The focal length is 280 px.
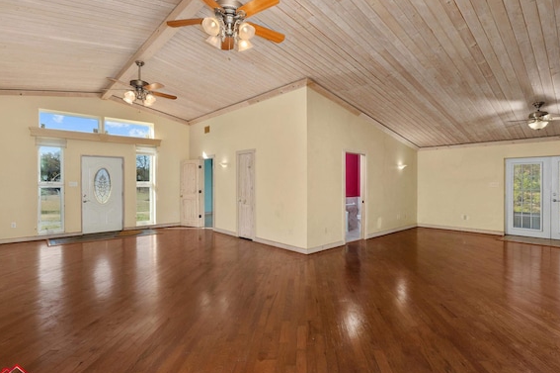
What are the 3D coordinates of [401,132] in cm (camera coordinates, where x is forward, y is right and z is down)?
(698, 315, -140)

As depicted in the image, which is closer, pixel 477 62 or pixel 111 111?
pixel 477 62

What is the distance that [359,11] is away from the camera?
9.90ft

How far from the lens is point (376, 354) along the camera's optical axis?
2.10 m

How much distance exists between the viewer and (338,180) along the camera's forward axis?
567cm

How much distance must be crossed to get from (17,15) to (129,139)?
4.13 m

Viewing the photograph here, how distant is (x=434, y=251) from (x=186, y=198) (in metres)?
6.69

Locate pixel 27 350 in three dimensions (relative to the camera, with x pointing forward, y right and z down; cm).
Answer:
(230, -198, 129)

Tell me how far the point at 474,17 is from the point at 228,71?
3788 millimetres

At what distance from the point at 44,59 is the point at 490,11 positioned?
6.70 metres

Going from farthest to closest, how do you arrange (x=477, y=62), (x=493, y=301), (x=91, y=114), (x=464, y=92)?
1. (x=91, y=114)
2. (x=464, y=92)
3. (x=477, y=62)
4. (x=493, y=301)

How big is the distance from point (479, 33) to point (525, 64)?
1.07 m

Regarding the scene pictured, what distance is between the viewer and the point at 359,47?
3662mm

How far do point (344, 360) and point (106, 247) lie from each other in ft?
17.8

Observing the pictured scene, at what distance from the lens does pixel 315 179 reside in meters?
5.20

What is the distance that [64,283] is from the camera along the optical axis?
376 cm

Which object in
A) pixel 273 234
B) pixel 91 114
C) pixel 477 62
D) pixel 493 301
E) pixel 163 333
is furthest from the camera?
pixel 91 114

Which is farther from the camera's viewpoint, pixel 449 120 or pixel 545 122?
pixel 449 120

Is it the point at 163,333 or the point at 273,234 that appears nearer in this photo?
the point at 163,333

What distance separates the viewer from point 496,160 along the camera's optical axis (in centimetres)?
690

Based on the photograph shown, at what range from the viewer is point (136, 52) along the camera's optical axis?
493cm

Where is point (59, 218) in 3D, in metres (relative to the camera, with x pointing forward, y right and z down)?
(6.97, -5.28, 0.76)

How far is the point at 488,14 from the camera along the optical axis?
2.76 meters
